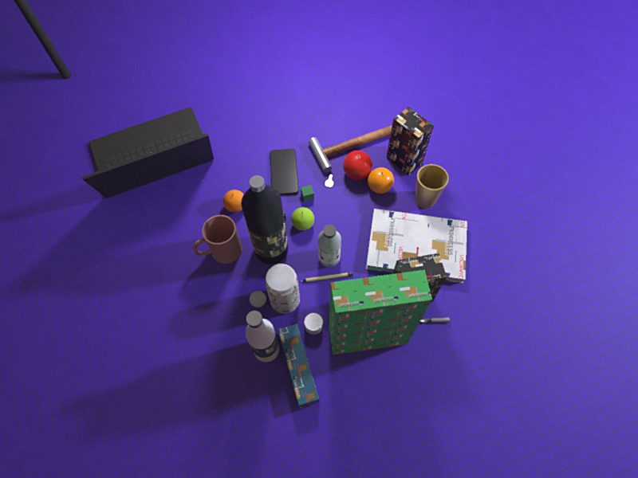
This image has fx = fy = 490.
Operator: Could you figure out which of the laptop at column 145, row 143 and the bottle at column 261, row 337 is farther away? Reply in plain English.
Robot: The laptop, it's more distant.
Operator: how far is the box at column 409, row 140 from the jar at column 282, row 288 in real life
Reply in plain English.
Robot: About 52 cm, straight-line.
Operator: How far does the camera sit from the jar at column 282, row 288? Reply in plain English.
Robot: I'd say 107 cm.
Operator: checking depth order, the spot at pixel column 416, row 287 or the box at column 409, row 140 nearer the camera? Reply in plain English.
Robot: The spot at pixel column 416, row 287 sits closer.
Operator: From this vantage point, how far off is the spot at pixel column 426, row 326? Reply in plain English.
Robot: I'd say 118 cm.
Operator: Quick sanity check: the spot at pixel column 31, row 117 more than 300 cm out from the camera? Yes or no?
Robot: No
